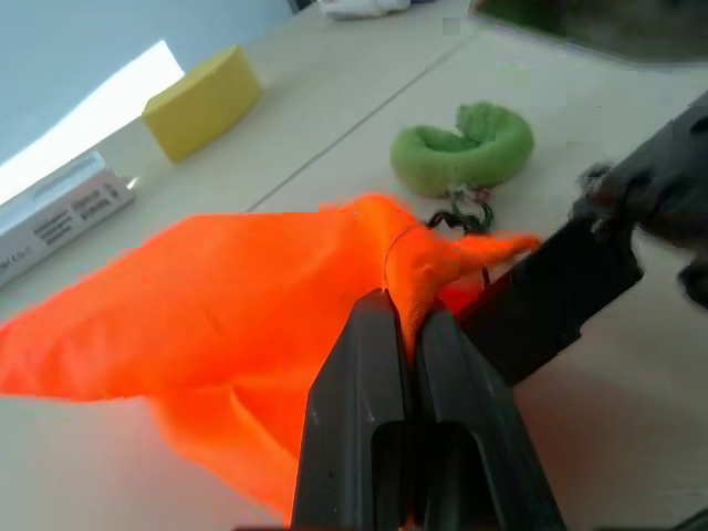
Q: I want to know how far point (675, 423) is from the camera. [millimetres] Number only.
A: 113
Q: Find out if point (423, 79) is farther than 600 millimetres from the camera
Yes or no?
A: No
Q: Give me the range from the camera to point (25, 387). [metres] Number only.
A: 0.163
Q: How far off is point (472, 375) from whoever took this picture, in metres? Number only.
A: 0.066
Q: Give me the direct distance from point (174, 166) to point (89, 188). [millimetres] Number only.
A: 74
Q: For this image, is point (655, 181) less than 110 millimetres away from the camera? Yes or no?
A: Yes
